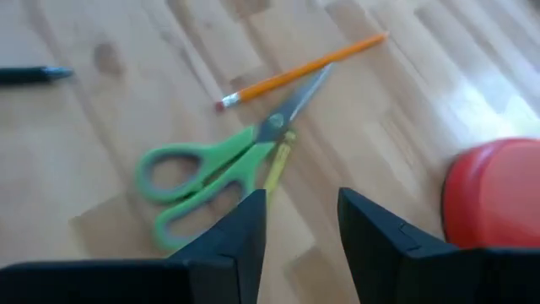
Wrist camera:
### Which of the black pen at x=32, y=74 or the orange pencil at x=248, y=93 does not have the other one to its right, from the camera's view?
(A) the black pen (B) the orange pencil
(B)

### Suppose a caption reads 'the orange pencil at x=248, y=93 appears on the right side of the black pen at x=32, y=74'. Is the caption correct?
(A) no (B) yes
(B)

